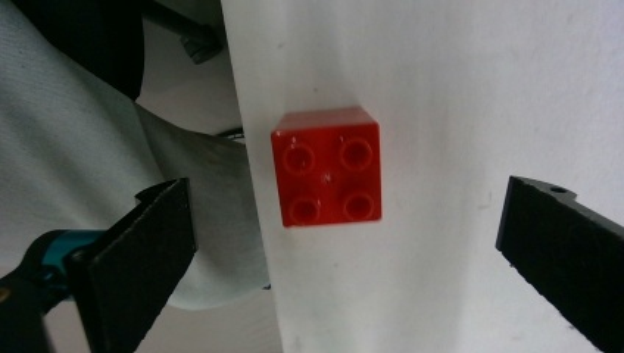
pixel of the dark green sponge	No dark green sponge in this image
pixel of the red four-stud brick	x=327, y=166
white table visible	Yes
